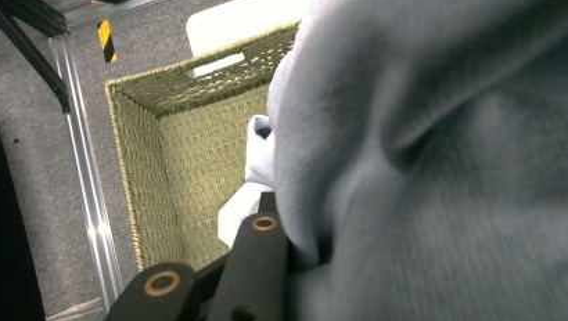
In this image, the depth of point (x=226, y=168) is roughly 17.7 in.
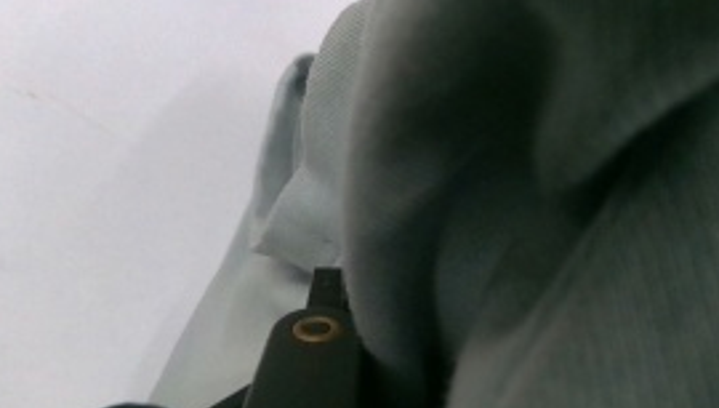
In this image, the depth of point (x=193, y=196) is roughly 10.9 in.
